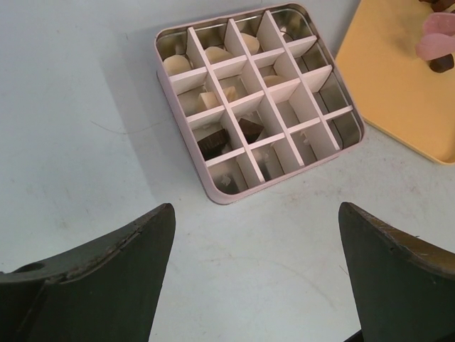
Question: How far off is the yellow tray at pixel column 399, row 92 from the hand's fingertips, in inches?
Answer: 14.5in

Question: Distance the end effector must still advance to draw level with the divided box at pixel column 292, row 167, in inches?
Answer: 5.1in

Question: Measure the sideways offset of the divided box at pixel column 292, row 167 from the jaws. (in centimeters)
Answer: right: 3.7cm

